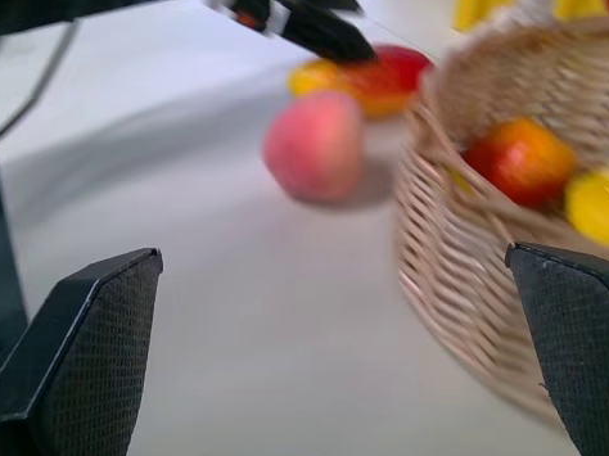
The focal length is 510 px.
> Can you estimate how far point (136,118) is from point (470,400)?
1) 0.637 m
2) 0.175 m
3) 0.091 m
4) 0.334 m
4) 0.334 m
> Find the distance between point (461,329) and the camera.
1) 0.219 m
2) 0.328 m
1) 0.219 m
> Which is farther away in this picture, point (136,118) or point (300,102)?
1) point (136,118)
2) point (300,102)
1) point (136,118)
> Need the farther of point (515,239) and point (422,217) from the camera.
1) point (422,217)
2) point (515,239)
1) point (422,217)
